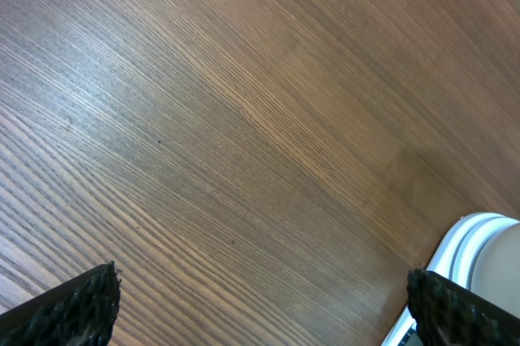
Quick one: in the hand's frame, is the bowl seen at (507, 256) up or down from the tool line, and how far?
The gripper should go 4.9 in down.
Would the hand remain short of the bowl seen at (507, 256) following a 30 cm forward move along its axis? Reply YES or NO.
NO
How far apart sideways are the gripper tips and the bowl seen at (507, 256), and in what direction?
About 8.7 in right, I think.
